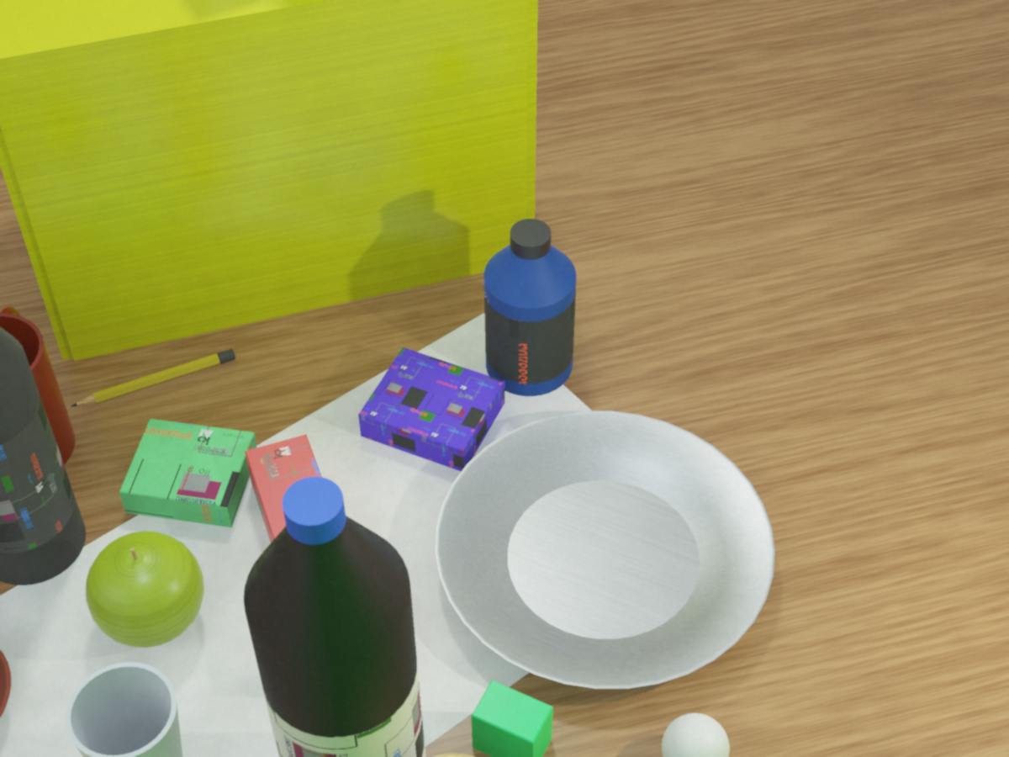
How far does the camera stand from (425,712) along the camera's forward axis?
1040mm

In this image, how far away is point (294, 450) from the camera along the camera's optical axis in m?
1.136

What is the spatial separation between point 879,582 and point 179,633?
0.487 m

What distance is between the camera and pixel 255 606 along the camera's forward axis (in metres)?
0.808

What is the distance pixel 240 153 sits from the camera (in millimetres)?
1147

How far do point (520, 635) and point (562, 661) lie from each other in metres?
0.036

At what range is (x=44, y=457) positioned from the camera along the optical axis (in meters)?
1.040

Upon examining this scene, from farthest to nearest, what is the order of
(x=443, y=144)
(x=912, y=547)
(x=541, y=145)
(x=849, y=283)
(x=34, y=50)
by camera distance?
(x=541, y=145) > (x=849, y=283) > (x=443, y=144) > (x=912, y=547) > (x=34, y=50)

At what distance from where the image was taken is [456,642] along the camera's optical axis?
3.528 feet

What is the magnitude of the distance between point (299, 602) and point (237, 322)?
522mm

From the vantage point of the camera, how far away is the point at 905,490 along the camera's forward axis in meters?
1.160

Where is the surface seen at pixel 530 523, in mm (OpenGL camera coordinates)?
(19, -105, -1136)

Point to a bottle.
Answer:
[530,312]

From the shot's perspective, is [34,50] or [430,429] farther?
[430,429]

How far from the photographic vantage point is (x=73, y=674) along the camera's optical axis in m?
1.060

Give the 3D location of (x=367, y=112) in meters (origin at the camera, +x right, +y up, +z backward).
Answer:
(-0.101, 0.196, -1.154)

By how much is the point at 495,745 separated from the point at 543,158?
1.950ft

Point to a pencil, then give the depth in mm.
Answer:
[158,378], 1226 mm

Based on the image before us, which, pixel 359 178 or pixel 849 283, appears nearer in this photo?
pixel 359 178
